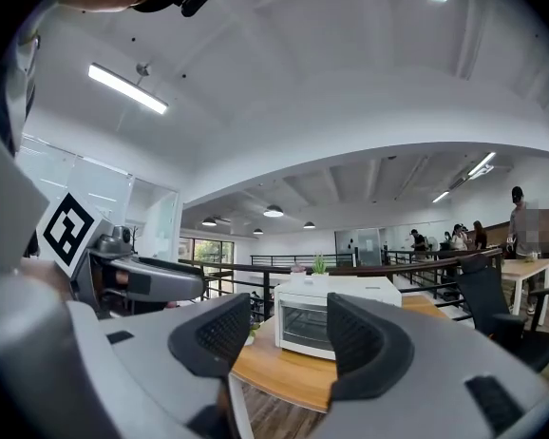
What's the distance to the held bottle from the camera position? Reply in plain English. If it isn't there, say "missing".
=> missing
Checking: how far is the oven from my camera right now? Reply in plain English. If it isn't there, say "missing".
=> Depth: 0.42 m.
The point at (220, 153) or the point at (189, 152): which one is farther away from the camera? Reply in plain English.
=> That's the point at (189, 152).
Next: the point at (284, 285) or the point at (318, 141), which is closer to the camera? Reply in plain English.
=> The point at (284, 285), by the look of it.
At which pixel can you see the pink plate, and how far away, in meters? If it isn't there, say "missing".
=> missing
